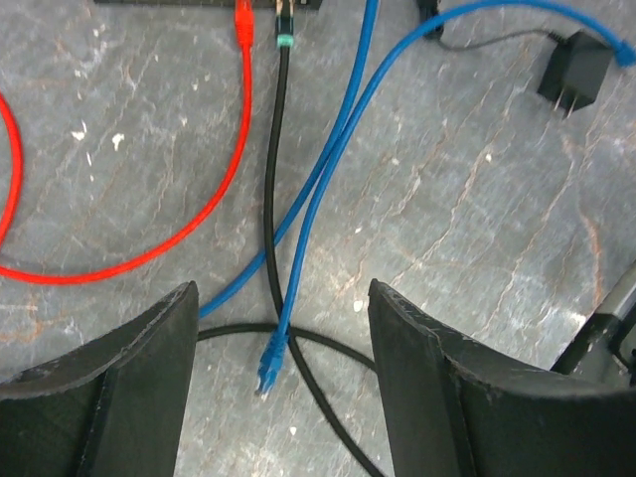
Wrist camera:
Which way would a fan aimed from the red plug @ x=246, y=29 at the small black power adapter @ x=579, y=60 push the air, right or left as seen by the camera?
Right
When packing items in order from the camera's right side to its left side, would the gripper be packed before the small black power adapter @ x=579, y=60?
No
